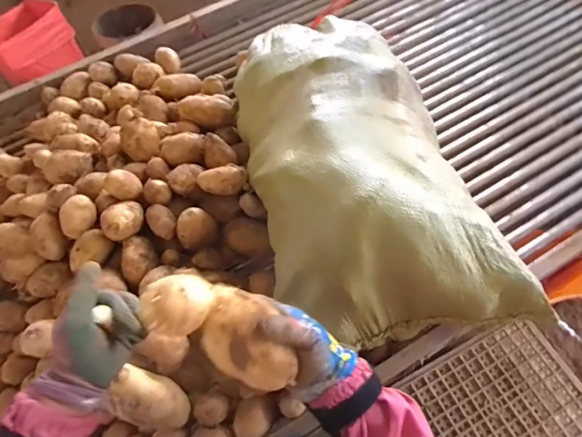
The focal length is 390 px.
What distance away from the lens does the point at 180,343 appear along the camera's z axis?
583mm

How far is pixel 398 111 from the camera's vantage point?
647 millimetres

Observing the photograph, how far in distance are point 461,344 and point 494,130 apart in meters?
0.671

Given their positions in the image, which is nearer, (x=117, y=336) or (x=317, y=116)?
(x=117, y=336)

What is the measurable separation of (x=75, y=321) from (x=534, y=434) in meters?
1.210

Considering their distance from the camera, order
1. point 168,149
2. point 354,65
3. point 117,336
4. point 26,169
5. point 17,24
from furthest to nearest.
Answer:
point 17,24
point 26,169
point 168,149
point 354,65
point 117,336

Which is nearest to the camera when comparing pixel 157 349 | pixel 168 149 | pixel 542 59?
pixel 157 349

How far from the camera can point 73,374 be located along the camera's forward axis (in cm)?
41.0

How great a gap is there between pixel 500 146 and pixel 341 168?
1.650ft

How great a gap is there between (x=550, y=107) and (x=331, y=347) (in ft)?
2.764

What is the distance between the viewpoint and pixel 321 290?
54.1 cm

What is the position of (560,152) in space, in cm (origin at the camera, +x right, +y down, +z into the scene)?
(59.1, -14.5, 82.6)

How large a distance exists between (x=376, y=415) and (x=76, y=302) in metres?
0.327

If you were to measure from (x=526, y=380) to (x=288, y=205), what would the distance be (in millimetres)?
1040

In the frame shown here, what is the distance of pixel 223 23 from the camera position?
3.635 feet

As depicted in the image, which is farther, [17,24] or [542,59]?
[17,24]

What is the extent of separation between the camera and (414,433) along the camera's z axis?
374 mm

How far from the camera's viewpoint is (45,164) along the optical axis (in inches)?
30.99

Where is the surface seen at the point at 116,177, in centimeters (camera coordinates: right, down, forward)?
(-29.8, -7.0, 69.7)

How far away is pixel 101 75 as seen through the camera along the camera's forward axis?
100.2 cm

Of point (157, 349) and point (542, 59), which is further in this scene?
point (542, 59)

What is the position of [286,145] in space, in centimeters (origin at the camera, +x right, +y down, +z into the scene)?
(-0.5, -11.6, 62.5)

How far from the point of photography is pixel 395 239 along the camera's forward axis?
513 mm
